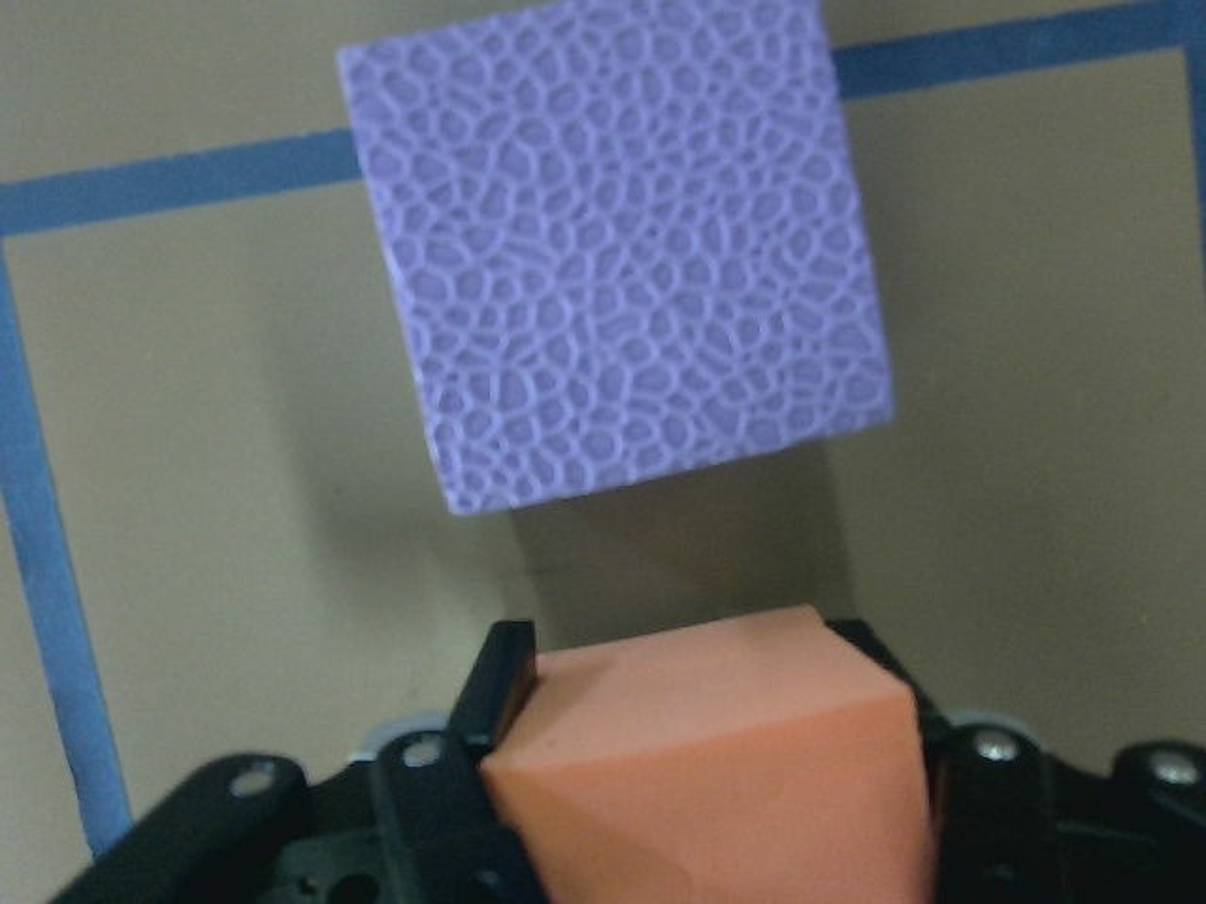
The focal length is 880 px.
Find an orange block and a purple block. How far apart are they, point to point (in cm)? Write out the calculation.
Orange block: at (730, 761), depth ≈ 10.6 cm
Purple block: at (613, 189), depth ≈ 10.6 cm
Difference in the image plane ≈ 7.0 cm
Depth difference = 10.6 − 10.6 = 0.0 cm
Straight-line distance = √(difference in the image plane² + depth difference²) = √(7.0² + 0.0²) = 7.0 cm
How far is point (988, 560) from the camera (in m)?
0.18
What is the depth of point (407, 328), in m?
0.11
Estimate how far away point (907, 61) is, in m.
0.17
